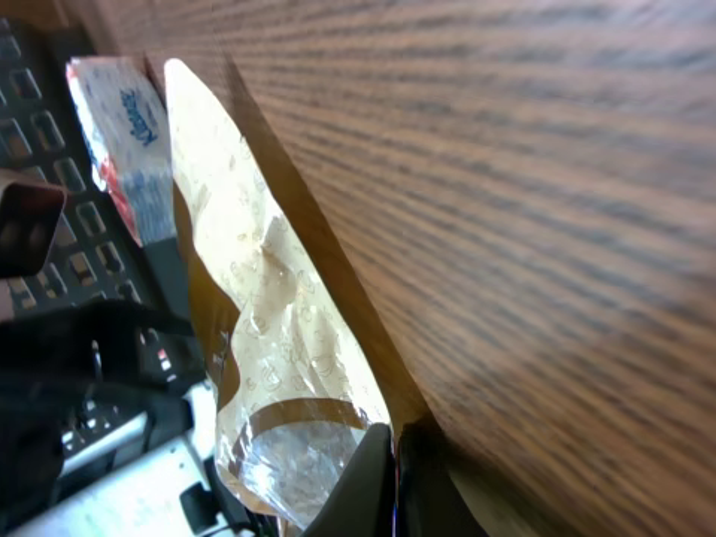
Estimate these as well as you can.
**Does the spot at [18, 491] lie beyond 3 inches of the camera?
[a] No
[b] Yes**
[b]

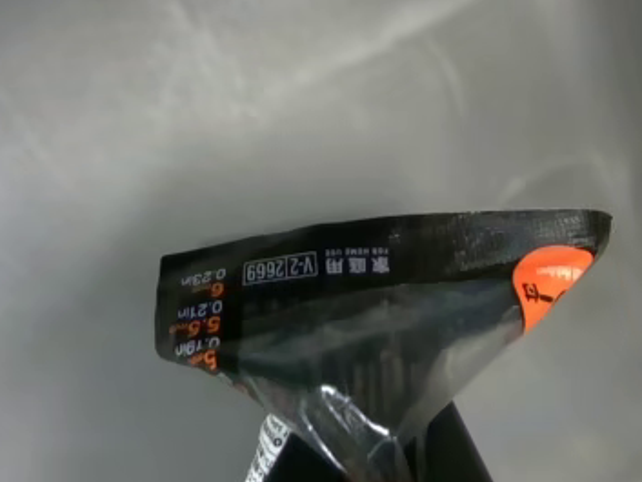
**Does the spot at [126, 344] lie beyond 6 inches of the camera?
[a] No
[b] Yes**
[a]

